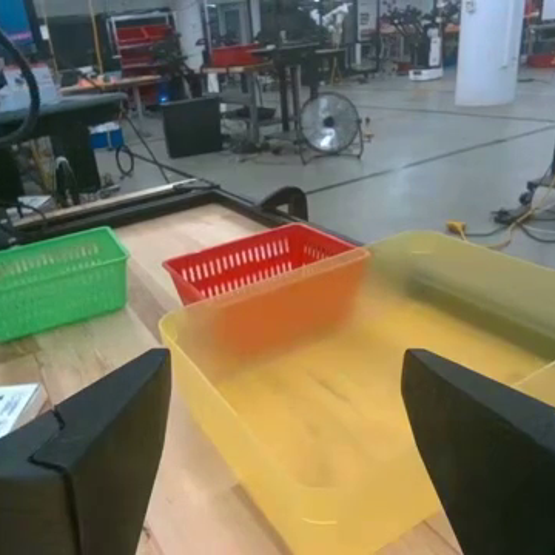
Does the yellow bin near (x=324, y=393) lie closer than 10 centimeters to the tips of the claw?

No

